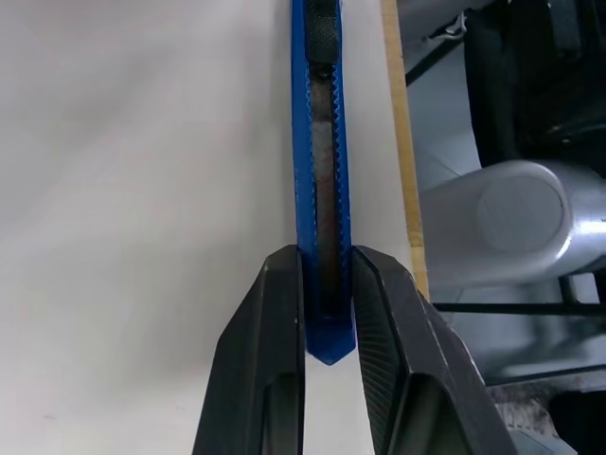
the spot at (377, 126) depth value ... 11.6 cm
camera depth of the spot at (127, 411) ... 9.2 cm
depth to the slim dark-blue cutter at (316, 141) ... 9.7 cm
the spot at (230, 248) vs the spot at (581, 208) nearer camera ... the spot at (230, 248)
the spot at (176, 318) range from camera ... 9.5 cm
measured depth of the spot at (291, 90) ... 10.8 cm
